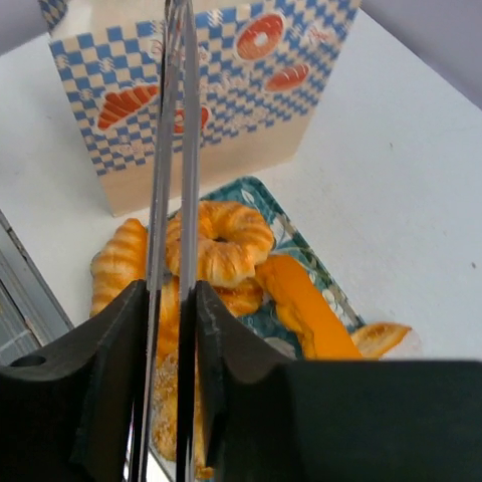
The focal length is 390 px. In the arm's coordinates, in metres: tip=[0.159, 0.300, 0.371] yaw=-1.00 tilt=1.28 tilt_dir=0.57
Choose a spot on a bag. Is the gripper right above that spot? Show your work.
Bag: pixel (269, 52)
Where the gripper would land: (181, 371)
Offset right in the picture ~ 0.081 m
Offset up in the picture ~ 0.267 m
Picture right, in the arm's axes = (cos(yaw), sin(yaw)) = (cos(-1.00), sin(-1.00)) = (0.540, -0.841)
Picture up, in the arm's axes = (-sin(yaw), cos(yaw)) = (0.841, 0.540)
Move = offset right * picture right + offset up * picture up = 0.081 * (0.540, -0.841) + 0.267 * (0.841, 0.540) = (0.268, 0.076) m
Goal = tip + move = (0.159, 0.300) + (0.268, 0.076) = (0.427, 0.376) m
Length of the move = sqrt(0.268**2 + 0.076**2) = 0.279 m
Lined up (within 0.02 m)? 0.279 >= 0.02, so no
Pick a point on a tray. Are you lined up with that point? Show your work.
Tray: pixel (247, 191)
Where the gripper would land: (181, 371)
Offset right in the picture ~ 0.090 m
Offset up in the picture ~ 0.246 m
Picture right, in the arm's axes = (cos(yaw), sin(yaw)) = (cos(-1.00), sin(-1.00)) = (0.540, -0.841)
Picture up, in the arm's axes = (-sin(yaw), cos(yaw)) = (0.841, 0.540)
Move = offset right * picture right + offset up * picture up = 0.090 * (0.540, -0.841) + 0.246 * (0.841, 0.540) = (0.255, 0.057) m
Goal = tip + move = (0.159, 0.300) + (0.255, 0.057) = (0.414, 0.357) m
Length of the move = sqrt(0.255**2 + 0.057**2) = 0.261 m
Lined up (within 0.02 m)? 0.261 >= 0.02, so no
